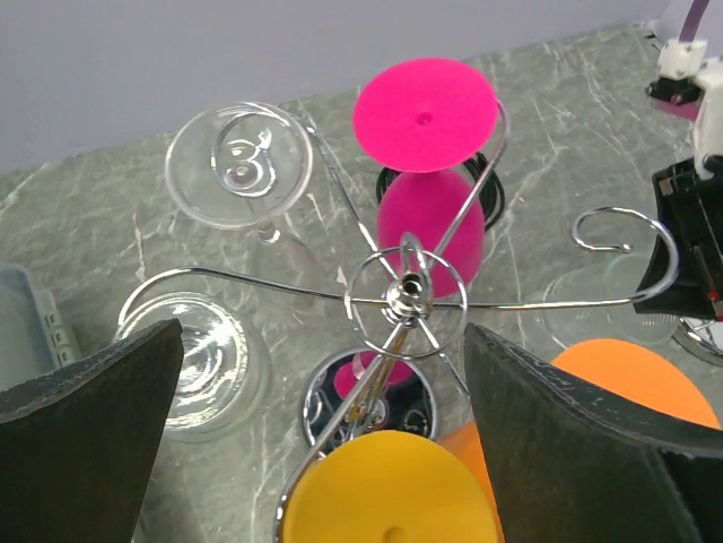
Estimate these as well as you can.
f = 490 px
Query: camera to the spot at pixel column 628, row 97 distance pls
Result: Approximately 74 cm.
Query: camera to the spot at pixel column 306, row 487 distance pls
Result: Approximately 18 cm.
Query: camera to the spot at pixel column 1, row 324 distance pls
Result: Approximately 37 cm.
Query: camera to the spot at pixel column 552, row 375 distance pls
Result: Approximately 10 cm.
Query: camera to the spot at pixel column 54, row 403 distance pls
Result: Approximately 8 cm.
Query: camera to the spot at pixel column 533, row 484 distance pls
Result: Approximately 10 cm.
